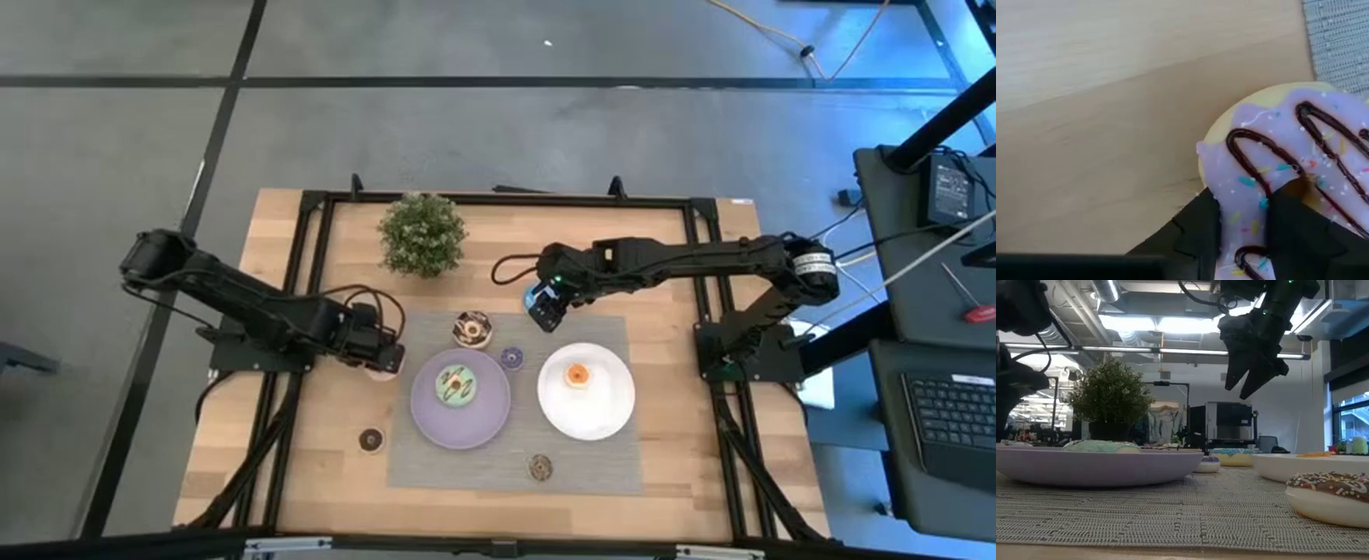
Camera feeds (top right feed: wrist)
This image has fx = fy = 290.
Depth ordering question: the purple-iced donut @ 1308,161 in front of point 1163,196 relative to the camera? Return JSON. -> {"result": true}
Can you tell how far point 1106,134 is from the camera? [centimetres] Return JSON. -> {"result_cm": 11.4}
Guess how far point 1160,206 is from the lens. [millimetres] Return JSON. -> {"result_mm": 121}
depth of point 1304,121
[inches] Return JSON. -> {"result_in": 3.4}
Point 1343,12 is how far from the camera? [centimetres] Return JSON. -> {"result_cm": 10.7}
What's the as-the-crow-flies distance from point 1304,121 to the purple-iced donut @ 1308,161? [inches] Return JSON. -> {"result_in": 0.5}
